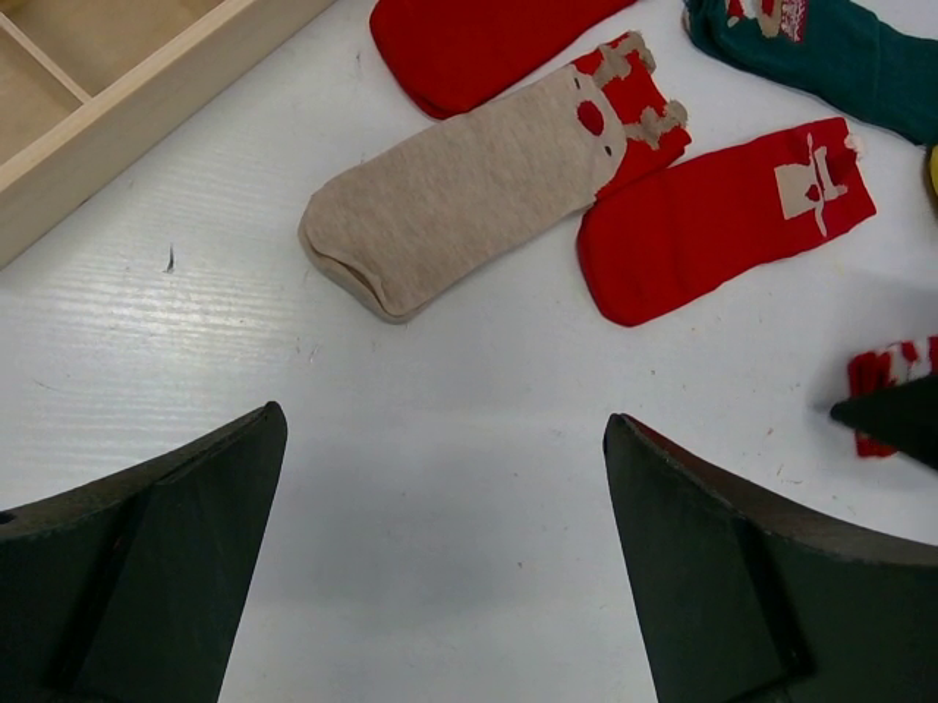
Answer: to be horizontally centred in the photo, the tightly red fabric sock at 887,366 moves left.
For horizontal centring in the image, the compartmented pale wooden tray at 82,62 has to move to the right.
Pushing the compartmented pale wooden tray at 82,62 to the tightly red fabric sock at 887,366 moves it, in depth from the camera, farther
Toward the tightly red fabric sock at 887,366, the compartmented pale wooden tray at 82,62 must move in the image in this vertical direction: down.
